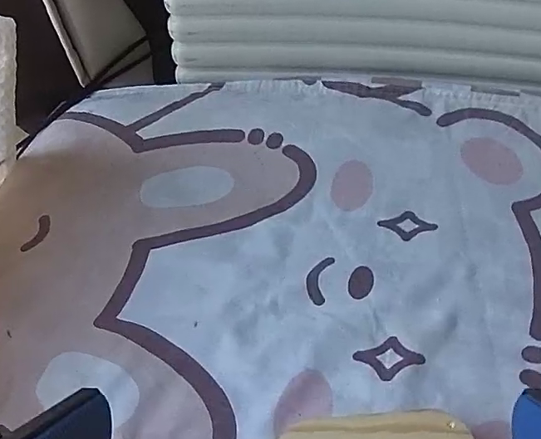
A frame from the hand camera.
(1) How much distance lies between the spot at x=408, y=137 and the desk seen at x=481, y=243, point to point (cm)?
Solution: About 11.0 cm.
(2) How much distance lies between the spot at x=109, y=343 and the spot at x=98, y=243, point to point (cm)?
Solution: About 8.4 cm.
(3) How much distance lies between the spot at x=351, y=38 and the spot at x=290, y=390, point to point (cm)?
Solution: About 29.5 cm.
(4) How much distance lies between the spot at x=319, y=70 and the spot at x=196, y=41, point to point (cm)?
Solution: About 10.5 cm.
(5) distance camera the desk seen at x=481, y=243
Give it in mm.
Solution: About 378 mm.
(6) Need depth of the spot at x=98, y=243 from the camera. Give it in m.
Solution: About 0.405 m.
